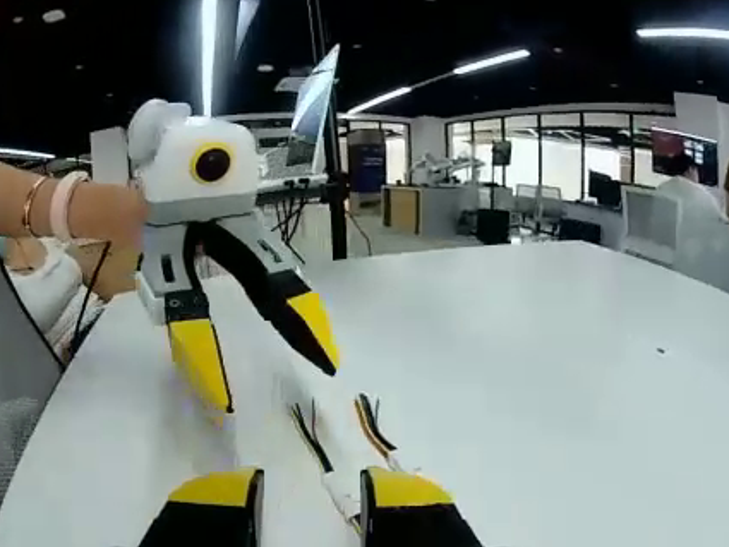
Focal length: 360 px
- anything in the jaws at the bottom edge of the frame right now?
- No clear grip, some wiring lies between them
- Measure the straight-line distance from pixel [55, 426] to pixel [453, 199]. Use centimeters.
- Straight line: 534.0 cm.
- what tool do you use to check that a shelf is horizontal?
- A spirit level
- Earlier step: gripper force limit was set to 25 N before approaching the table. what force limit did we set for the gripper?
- 25 N
- Not the pixel distance, the real one: how far is the desk at [566, 410] from pixel [0, 328] in centimeters?
- About 46.1 cm apart.
- If you measured from the camera, would pixel [397, 515] or pixel [398, 441] be closer?
- Pixel [397, 515] is closer to the camera.
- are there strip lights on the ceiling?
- Yes, several lit strips are visible on the dark ceiling.
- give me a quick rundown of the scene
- A white tabletop fills the foreground, with some thin wires lying near the bottom. A second white and grey gripper with yellow and black fingers reaches in from the left next to someone's arm. Behind it is an open office with a dark ceiling, strip lights and large windows.
- Of pixel [0, 328] and pixel [450, 321], which sits deeper in the scene?
- I'd go with pixel [450, 321].
